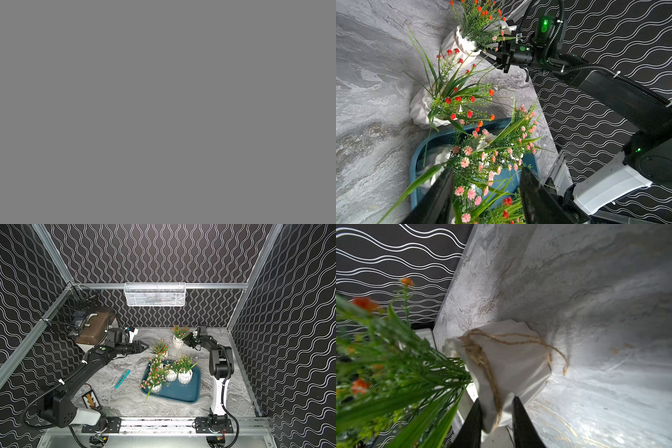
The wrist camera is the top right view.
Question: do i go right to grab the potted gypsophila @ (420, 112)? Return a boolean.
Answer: false

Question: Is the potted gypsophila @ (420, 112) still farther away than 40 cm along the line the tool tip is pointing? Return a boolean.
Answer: false

